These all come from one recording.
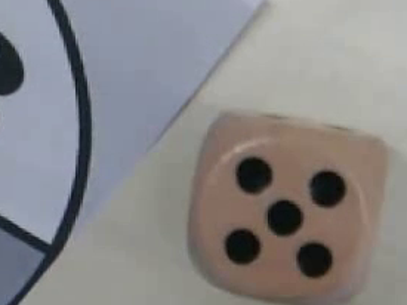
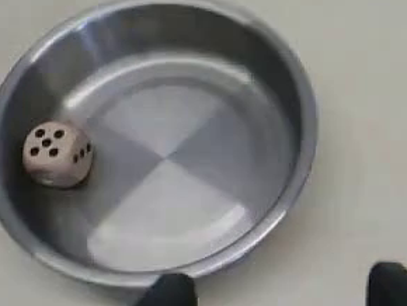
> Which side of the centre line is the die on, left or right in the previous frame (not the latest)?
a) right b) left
a
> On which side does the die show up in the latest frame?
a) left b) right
a
